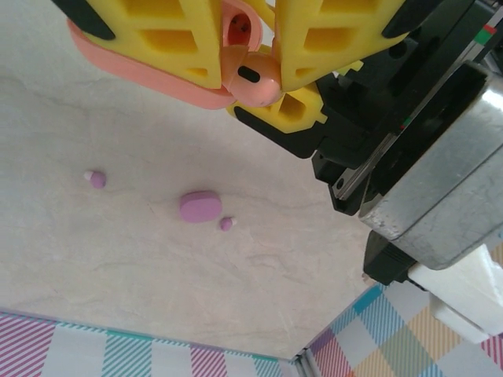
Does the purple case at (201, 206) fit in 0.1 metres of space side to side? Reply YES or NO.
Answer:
YES.
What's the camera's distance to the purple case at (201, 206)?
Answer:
0.430 metres.
